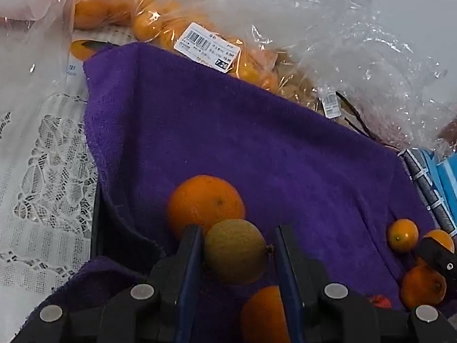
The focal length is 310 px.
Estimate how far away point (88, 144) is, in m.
0.129
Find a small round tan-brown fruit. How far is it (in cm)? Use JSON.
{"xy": [235, 249], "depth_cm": 11.4}
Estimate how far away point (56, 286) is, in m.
0.109
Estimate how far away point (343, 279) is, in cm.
20.3
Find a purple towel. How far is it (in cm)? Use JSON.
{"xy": [166, 119], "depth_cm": 20.9}
